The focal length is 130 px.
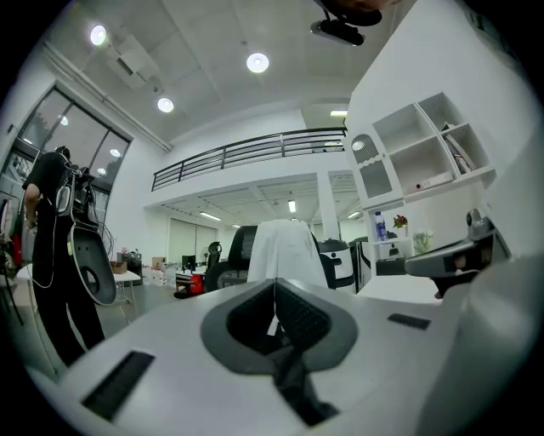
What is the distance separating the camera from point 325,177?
2.278m

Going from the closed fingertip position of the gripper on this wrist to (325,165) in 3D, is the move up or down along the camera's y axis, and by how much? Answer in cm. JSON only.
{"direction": "up", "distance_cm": 107.2}

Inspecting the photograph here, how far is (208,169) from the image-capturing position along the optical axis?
9.663ft

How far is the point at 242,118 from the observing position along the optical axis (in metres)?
3.367

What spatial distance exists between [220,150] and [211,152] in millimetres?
278

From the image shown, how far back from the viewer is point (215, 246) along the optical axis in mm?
1606

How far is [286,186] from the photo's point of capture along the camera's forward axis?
331.9 cm

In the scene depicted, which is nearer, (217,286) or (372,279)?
(217,286)

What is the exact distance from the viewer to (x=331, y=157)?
2328 millimetres

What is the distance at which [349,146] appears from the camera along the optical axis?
89.2 centimetres

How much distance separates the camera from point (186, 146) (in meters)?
3.353

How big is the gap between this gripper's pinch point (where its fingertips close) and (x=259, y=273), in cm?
29.7

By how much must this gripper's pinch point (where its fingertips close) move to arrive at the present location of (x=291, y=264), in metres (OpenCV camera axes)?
(0.051, 0.098, 0.287)

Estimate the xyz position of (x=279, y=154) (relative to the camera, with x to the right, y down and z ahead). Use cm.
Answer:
(12.7, -145.0, 277.9)

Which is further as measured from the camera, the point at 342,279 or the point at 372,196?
the point at 342,279

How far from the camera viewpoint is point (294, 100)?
2.982 m

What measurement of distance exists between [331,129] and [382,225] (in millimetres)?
3135

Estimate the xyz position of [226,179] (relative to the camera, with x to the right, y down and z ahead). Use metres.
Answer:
(-1.009, -0.817, 2.591)

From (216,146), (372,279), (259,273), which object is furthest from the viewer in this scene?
(216,146)

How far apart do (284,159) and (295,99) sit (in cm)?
240.3

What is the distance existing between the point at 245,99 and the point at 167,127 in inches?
113.25

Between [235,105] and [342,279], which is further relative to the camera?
[235,105]

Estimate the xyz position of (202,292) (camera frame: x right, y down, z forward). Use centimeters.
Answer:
(-86.0, 91.0, 130.8)

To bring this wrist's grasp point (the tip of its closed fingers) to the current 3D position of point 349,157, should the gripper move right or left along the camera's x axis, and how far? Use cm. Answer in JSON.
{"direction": "right", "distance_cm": 60.7}

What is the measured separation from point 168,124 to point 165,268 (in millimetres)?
4704

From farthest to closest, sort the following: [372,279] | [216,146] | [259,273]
[216,146] > [372,279] > [259,273]

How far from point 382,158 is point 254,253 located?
1.010 metres
